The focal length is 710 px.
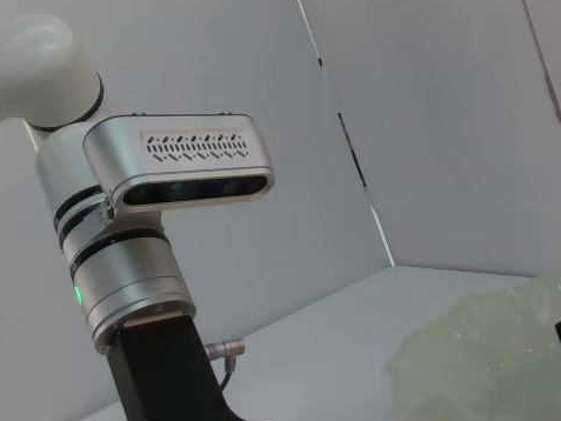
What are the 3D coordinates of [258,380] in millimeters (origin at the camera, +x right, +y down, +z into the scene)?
(-24, 188, 798)

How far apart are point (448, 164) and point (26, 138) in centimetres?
51.3

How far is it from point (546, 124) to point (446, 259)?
0.292m

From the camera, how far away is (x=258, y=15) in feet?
3.256

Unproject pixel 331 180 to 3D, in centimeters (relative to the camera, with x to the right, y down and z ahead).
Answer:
(7.4, -4.4, 103.6)

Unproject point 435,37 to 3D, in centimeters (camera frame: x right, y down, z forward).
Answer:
(17.2, -19.3, 78.0)

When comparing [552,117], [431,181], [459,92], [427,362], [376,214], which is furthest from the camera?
[376,214]

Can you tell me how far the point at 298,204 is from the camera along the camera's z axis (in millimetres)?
1019

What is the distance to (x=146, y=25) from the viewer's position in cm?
93.8

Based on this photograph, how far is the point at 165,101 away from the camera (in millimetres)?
949

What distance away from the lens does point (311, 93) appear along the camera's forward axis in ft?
3.356

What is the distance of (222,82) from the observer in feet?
3.204

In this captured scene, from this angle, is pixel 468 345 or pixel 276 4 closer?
pixel 468 345

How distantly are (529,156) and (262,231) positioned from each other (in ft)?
1.323

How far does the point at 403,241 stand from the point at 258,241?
0.682 feet

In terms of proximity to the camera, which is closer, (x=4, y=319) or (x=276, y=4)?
(x=4, y=319)

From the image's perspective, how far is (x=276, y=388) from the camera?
75.2cm

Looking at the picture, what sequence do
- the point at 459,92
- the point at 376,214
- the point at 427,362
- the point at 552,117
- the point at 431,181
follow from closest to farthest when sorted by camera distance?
the point at 427,362
the point at 552,117
the point at 459,92
the point at 431,181
the point at 376,214

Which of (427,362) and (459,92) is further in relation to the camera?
(459,92)

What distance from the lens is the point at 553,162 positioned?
0.698m

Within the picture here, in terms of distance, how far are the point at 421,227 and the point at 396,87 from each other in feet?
0.649

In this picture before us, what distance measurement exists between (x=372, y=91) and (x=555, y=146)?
303mm

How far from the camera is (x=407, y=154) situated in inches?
36.16
